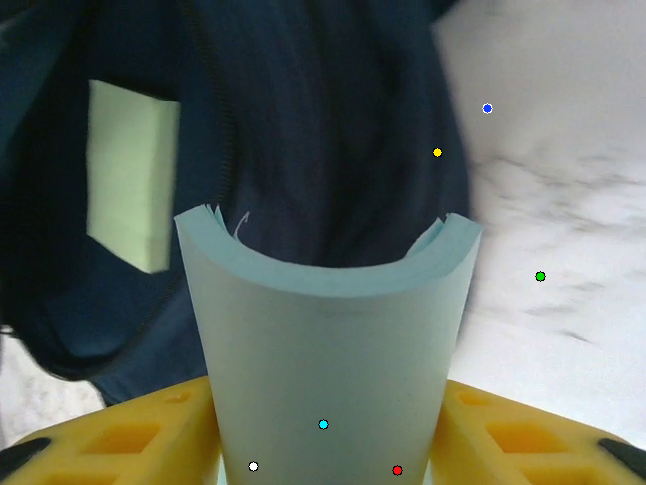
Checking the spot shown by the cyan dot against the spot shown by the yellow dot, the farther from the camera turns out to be the spot shown by the yellow dot.
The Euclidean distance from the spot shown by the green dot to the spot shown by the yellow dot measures 6.8 centimetres.
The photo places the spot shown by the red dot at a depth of 7.6 centimetres.
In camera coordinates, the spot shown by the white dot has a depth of 7.5 centimetres.
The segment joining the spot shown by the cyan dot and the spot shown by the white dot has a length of 1.9 centimetres.
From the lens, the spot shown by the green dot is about 16.7 centimetres away.
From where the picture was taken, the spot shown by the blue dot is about 17.1 centimetres away.
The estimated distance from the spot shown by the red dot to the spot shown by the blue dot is 15.1 centimetres.
